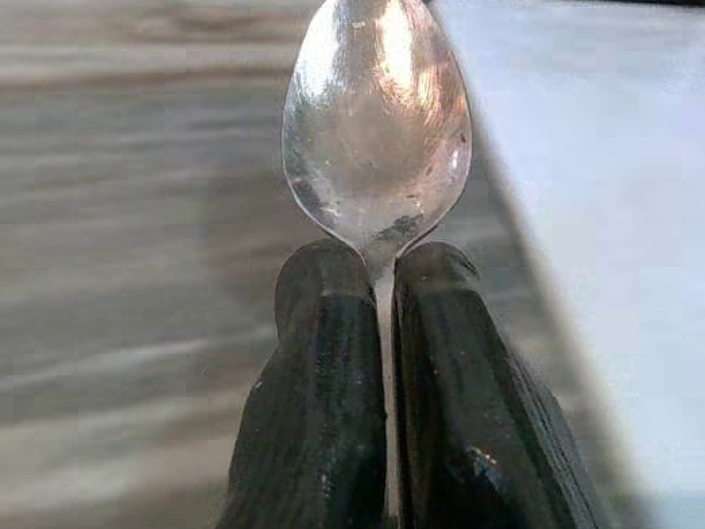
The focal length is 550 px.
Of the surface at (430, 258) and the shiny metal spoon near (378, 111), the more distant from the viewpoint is the shiny metal spoon near (378, 111).
